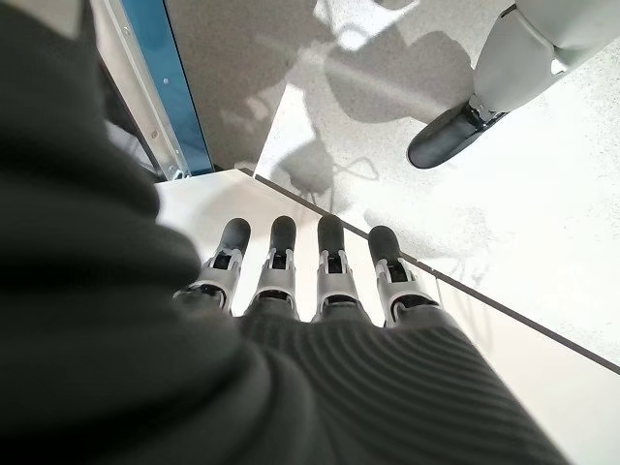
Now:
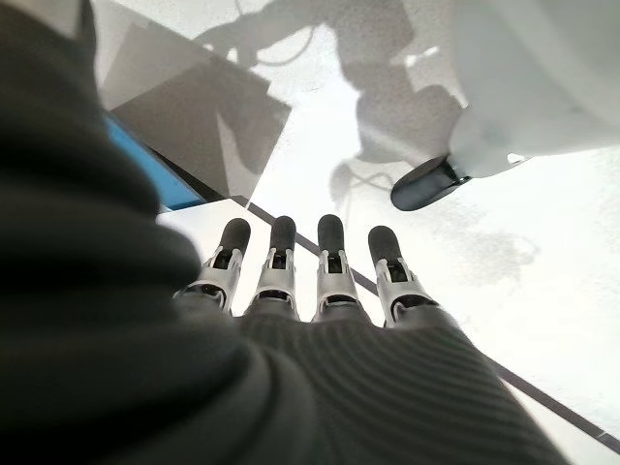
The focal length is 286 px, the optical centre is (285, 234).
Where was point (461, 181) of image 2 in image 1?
[484, 127]
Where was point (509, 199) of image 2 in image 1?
[531, 146]
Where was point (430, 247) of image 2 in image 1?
[449, 205]
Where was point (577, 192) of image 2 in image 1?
[601, 134]
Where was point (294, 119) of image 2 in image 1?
[298, 79]
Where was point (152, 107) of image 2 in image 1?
hidden
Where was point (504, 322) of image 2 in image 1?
[528, 276]
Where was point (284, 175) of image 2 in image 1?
[289, 142]
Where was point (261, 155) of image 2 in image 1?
[263, 122]
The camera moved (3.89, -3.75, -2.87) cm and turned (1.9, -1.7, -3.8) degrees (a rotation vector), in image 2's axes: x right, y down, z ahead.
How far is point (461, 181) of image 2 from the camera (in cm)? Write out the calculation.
Match in image 1: (484, 127)
Lens distortion: small
Without the rotation = (484, 127) rotated by (-1.9, 1.7, 3.8) degrees = (501, 149)
Parallax in x = 501 - 461 = 40 px
Pixels from centre = 501 - 285 = 216 px
Depth = (focal length × move right - pixels from centre × move ahead) / parallax = (286 × 3.89 - 216 × (-2.87)) / 40 = (1112.54 - (-619.92)) / 40 = 1732.46 / 40 = 43.3 cm
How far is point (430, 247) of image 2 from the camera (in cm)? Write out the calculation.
Match in image 1: (449, 205)
Lens distortion: small
Without the rotation = (449, 205) rotated by (-1.9, 1.7, 3.8) degrees = (461, 225)
Parallax in x = 461 - 430 = 31 px
Pixels from centre = 461 - 285 = 176 px
Depth = (focal length × move right - pixels from centre × move ahead) / parallax = (286 × 3.89 - 176 × (-2.87)) / 31 = (1112.54 - (-505.12)) / 31 = 1617.66 / 31 = 52.2 cm
